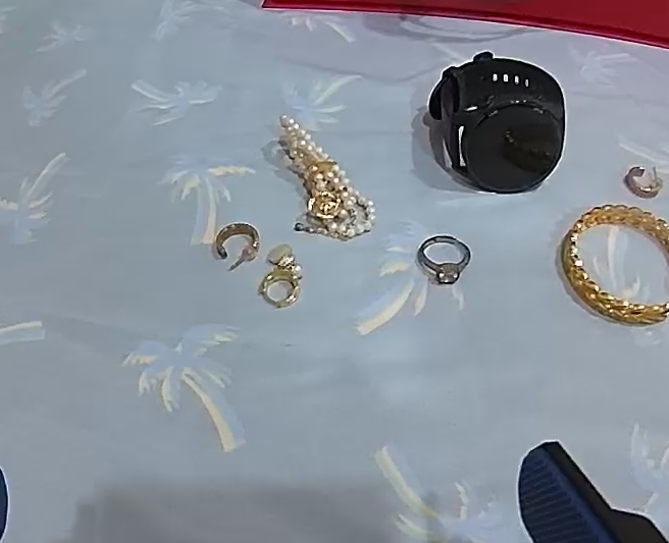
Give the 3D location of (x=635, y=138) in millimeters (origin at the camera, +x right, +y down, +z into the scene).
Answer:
(159, -69, 298)

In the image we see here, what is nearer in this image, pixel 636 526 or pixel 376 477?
pixel 636 526

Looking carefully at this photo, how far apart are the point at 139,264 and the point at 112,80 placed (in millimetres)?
148

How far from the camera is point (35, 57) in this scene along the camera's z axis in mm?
362

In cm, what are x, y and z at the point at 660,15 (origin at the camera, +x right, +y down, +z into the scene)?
(21.8, -16.4, 34.8)

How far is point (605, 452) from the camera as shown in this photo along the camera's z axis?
0.631 feet

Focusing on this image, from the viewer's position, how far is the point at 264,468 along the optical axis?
0.631 ft

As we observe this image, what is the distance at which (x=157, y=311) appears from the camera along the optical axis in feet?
0.761

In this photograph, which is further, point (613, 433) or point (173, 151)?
point (173, 151)

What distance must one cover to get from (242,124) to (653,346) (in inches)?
8.44

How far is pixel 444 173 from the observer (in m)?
0.279

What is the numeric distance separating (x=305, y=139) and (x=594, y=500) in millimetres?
211

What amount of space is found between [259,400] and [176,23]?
27.4cm

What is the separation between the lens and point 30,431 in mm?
198

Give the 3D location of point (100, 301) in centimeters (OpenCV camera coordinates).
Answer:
(-9.2, 1.2, 23.5)

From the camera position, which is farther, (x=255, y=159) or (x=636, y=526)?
(x=255, y=159)

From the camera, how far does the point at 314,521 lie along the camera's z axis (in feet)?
0.594

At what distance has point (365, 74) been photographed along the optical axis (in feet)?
1.087

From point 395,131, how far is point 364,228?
6.8cm

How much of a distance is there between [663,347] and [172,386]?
18.4cm

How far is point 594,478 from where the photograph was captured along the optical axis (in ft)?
0.613

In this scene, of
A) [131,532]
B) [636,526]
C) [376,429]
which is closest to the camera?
[636,526]

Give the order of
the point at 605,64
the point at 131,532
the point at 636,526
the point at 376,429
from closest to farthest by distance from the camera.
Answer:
the point at 636,526 < the point at 131,532 < the point at 376,429 < the point at 605,64
